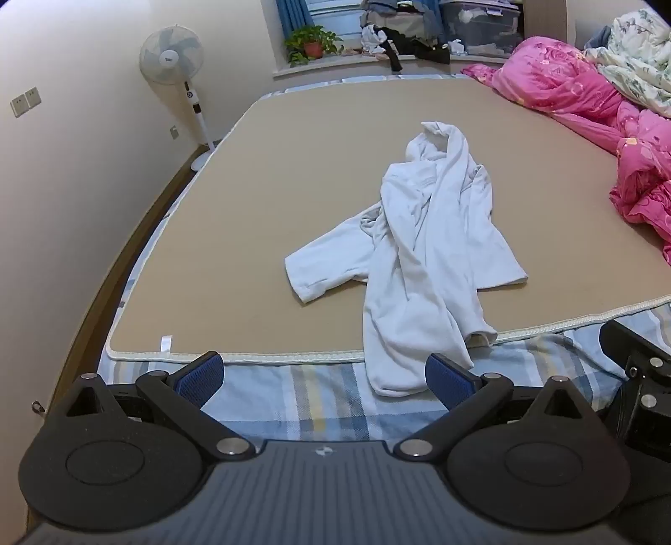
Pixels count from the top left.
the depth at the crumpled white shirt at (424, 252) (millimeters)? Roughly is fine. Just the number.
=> 405
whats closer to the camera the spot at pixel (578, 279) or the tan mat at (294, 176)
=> spot at pixel (578, 279)
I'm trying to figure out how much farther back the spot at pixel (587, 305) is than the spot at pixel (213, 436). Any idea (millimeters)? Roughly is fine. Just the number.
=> 276
